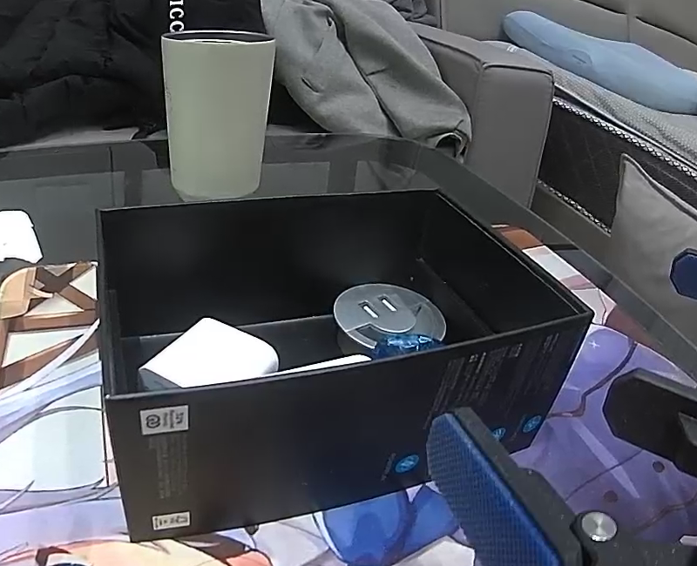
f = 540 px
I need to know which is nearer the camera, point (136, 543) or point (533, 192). point (136, 543)
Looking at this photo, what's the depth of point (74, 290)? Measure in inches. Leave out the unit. 10.9
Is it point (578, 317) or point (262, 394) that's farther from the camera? point (578, 317)
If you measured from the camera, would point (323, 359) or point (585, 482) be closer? point (585, 482)
